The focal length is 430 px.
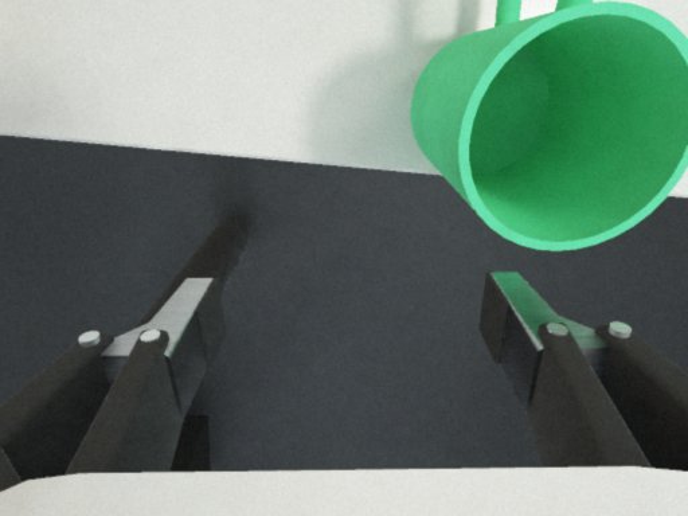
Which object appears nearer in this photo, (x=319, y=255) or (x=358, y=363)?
(x=319, y=255)

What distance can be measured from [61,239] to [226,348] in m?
0.49

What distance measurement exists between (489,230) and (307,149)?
0.92 meters

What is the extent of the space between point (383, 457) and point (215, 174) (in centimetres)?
99.3

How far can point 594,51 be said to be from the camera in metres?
0.15

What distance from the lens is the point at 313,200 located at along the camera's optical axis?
3.385ft

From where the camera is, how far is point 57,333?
1181 millimetres

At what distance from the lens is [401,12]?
0.662 ft

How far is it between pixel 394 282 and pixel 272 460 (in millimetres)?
722

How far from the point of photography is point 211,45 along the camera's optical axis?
8.15 inches

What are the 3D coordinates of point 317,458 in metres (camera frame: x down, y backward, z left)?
(0.633, -1.370, 0.083)

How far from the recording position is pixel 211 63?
0.21 meters

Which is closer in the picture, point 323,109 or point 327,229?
point 323,109

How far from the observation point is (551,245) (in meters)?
0.14

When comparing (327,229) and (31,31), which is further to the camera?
(327,229)

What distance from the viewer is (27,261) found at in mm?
1094

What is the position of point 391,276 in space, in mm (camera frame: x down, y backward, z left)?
(46, -1112, -122)

